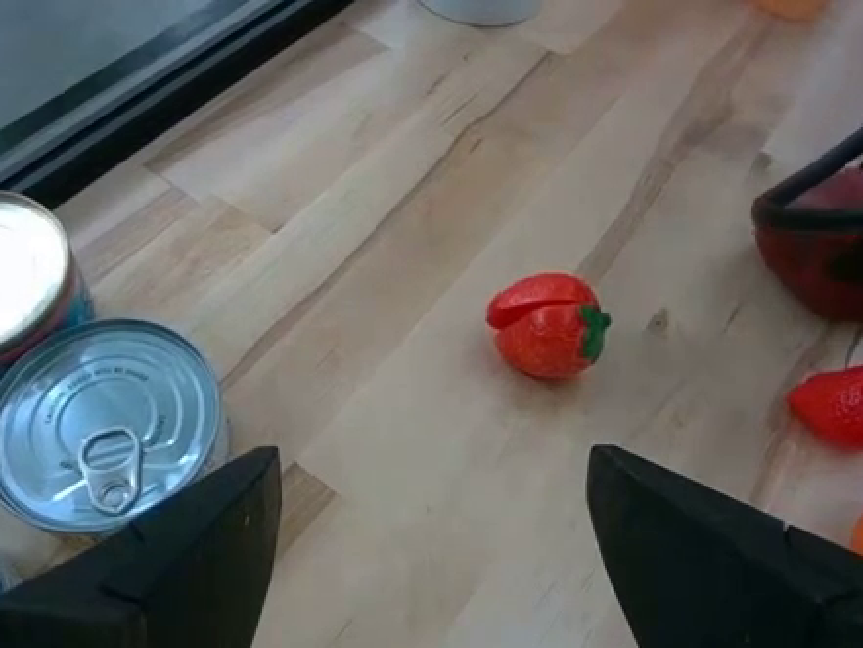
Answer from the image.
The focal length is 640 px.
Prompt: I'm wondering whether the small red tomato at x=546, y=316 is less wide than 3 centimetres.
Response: No

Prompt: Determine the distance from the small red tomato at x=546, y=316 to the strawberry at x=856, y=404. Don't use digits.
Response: Thirteen centimetres

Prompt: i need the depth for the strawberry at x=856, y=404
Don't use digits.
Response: Twenty-six centimetres

